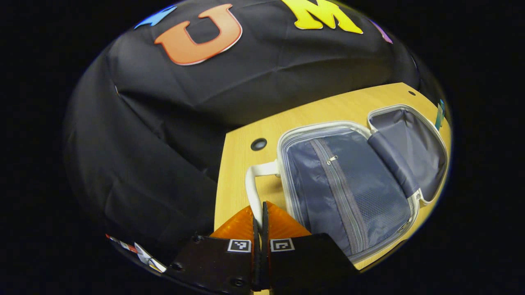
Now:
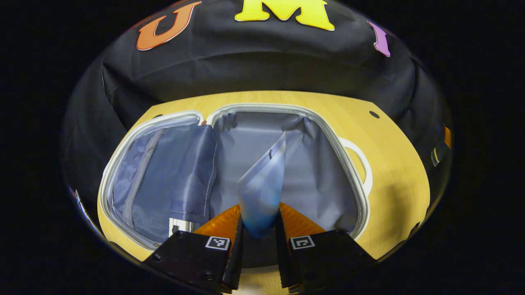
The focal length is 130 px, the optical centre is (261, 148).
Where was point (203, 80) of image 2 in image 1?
[292, 92]
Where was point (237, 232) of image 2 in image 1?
on the gripper
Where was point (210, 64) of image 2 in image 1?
[295, 74]
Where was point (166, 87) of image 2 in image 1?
[246, 106]
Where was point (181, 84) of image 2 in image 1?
[266, 100]
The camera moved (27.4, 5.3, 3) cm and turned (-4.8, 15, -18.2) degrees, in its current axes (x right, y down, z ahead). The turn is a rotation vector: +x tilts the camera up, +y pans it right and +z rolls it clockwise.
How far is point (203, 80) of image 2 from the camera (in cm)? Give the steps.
In image 1: (292, 92)
Lens distortion: too large to triangulate
Depth by eye ≈ 36.6 cm
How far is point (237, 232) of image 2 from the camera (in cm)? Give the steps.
In image 1: it moves with the camera, so can't triangulate
Depth by eye ≈ 8.0 cm
